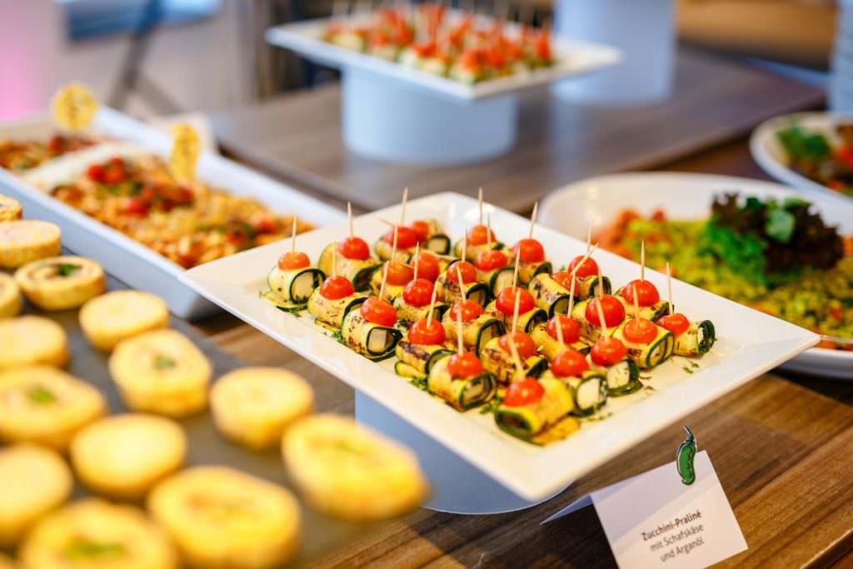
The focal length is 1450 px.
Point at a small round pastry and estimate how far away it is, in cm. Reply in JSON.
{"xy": [351, 469], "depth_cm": 71.9}
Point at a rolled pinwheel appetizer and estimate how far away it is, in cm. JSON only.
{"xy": [533, 406], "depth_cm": 85.6}
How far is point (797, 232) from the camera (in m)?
1.246
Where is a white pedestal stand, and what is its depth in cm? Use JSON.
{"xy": [442, 467], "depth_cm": 98.1}
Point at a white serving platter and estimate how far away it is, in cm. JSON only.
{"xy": [471, 427], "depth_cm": 82.8}
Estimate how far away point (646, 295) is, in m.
0.987
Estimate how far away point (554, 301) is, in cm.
100.3
